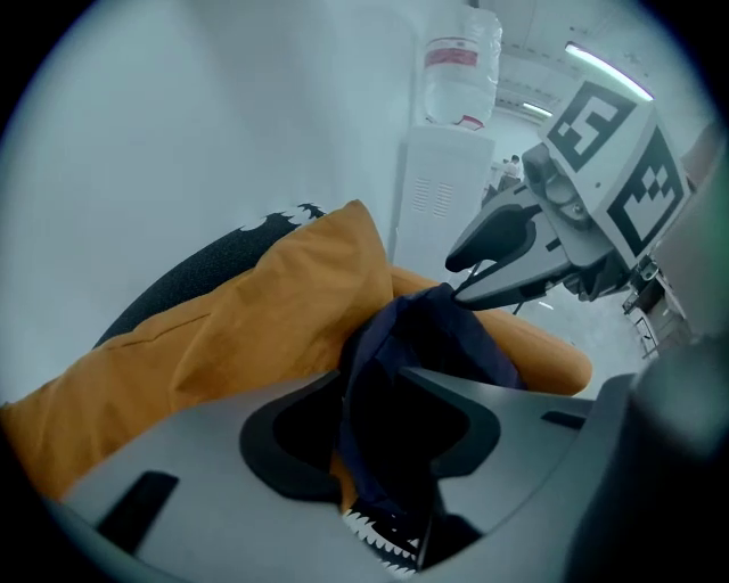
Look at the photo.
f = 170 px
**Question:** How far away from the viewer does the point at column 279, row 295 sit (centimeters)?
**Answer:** roughly 13.1 centimeters

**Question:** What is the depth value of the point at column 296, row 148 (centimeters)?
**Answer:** roughly 23.8 centimeters

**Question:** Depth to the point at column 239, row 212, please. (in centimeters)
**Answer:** roughly 21.0 centimeters

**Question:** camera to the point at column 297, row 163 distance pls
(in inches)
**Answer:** roughly 10.1 inches

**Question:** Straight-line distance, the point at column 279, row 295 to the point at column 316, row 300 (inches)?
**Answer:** roughly 1.2 inches

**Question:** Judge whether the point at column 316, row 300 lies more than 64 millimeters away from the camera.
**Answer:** yes

